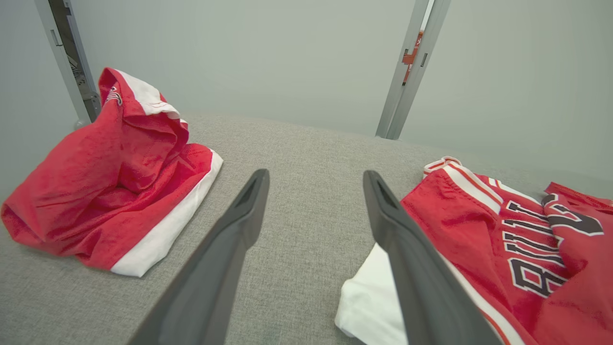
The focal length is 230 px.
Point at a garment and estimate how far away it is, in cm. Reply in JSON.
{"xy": [101, 207], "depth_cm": 18.5}
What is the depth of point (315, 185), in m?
0.29
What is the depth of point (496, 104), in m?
0.66
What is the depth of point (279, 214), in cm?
24.4
